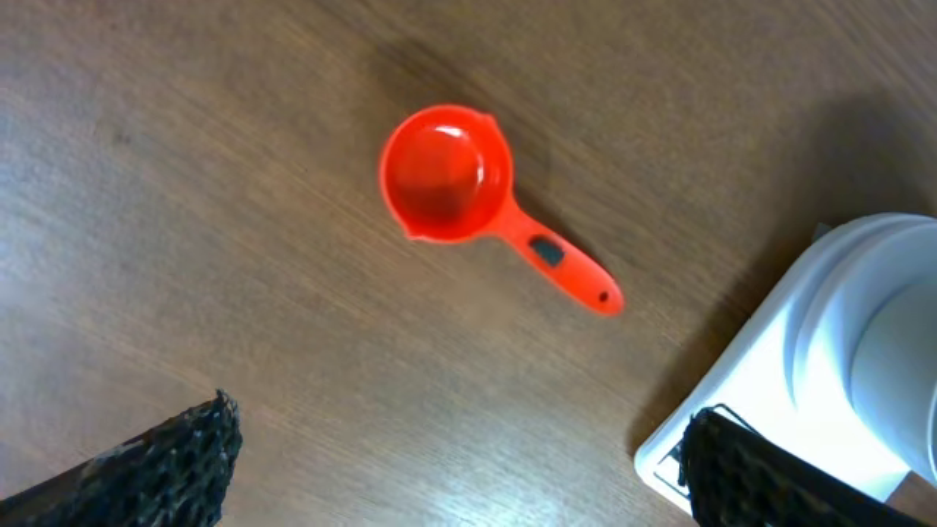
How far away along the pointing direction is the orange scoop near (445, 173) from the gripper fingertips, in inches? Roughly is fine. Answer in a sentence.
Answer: Ignoring sideways offset, the orange scoop near (445, 173) is ahead of the fingertips along the tool axis by 6 inches.
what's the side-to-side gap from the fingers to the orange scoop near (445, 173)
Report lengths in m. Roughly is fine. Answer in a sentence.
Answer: Seen from the wrist camera, the orange scoop near (445, 173) is offset from the fingertips by 0.01 metres left.
